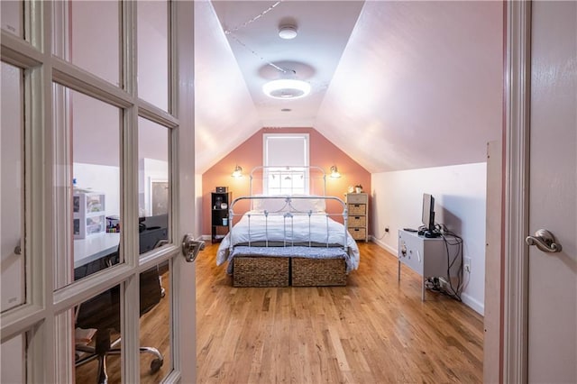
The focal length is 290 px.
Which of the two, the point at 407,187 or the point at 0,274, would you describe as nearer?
the point at 0,274

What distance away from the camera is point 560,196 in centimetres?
73

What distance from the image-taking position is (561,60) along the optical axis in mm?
730

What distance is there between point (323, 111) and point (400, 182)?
5.26ft

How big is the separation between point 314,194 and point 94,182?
5.39 meters

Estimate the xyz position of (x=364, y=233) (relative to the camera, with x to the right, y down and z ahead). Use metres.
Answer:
(1.41, 0.76, 5.41)

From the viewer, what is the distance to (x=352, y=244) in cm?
327

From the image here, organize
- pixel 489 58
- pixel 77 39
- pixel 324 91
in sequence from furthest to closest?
1. pixel 324 91
2. pixel 489 58
3. pixel 77 39

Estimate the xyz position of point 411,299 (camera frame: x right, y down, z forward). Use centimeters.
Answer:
(117, 102, 278)

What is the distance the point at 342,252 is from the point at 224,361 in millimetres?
1689

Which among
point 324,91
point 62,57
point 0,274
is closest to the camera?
point 0,274

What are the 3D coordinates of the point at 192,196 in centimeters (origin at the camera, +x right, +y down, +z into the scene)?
(-27, 1, 82)

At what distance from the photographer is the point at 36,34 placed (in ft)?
1.14

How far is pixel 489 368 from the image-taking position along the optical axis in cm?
122

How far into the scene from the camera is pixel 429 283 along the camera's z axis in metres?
3.19

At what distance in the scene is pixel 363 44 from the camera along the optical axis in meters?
2.31

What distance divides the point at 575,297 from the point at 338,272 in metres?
2.52

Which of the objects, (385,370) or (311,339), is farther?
(311,339)

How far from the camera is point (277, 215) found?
4465mm

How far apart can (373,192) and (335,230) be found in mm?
2557

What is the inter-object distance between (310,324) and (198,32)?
2334mm

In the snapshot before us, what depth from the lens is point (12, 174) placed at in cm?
35

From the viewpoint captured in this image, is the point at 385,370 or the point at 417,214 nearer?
the point at 385,370
